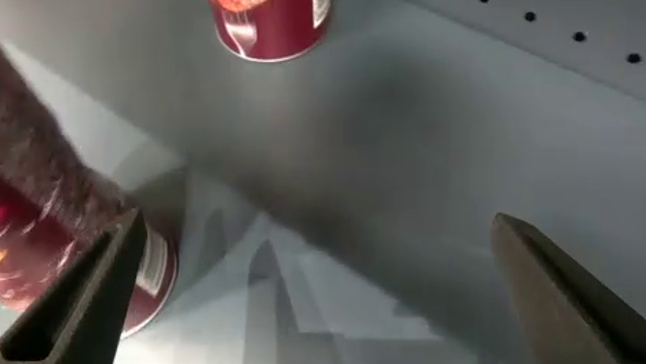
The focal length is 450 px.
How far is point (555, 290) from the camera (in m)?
0.093
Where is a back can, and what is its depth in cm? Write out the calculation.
Location: (270, 19)
Opposite edges: (216, 27), (325, 27)
Size in pixels = 325 - 216 = 109 px
Physical size ~ 6.3 cm
Depth = focal length * physical size / size in pixels = 450 * 6.3 / 109 = 26.0 cm
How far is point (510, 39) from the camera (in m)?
0.248
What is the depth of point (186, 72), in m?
0.278
